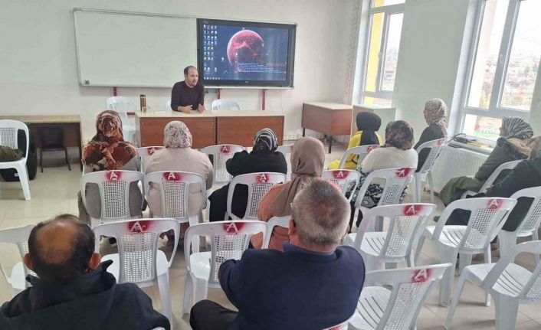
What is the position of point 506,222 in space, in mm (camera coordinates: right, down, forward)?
(1583, 385, 2604)

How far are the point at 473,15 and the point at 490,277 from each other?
12.5ft

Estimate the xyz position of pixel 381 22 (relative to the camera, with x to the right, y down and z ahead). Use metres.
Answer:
(1.88, -2.42, 6.59)

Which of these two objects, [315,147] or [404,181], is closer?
[315,147]

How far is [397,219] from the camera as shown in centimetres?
221

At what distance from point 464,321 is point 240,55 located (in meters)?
5.20

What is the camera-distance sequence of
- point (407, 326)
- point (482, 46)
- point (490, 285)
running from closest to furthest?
point (407, 326) < point (490, 285) < point (482, 46)

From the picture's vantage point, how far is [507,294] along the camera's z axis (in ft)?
6.44

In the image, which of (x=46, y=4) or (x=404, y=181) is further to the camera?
(x=46, y=4)

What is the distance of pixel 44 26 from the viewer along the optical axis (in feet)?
17.5

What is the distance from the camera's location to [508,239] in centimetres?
263

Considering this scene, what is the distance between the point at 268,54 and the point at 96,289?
593 cm

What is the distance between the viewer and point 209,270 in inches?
80.1

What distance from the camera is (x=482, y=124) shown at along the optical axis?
4.83m

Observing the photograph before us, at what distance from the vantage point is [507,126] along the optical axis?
3615 millimetres

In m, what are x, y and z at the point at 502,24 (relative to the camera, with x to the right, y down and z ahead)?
(2.66, -1.62, 4.47)

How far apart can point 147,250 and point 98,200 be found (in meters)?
0.97

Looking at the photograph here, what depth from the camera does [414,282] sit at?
145 centimetres

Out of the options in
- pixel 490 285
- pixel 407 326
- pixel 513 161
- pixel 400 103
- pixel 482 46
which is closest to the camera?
pixel 407 326

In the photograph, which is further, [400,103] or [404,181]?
[400,103]

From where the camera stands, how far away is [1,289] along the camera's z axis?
7.91 feet

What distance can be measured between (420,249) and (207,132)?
277 centimetres

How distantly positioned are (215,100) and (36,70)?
8.26 feet
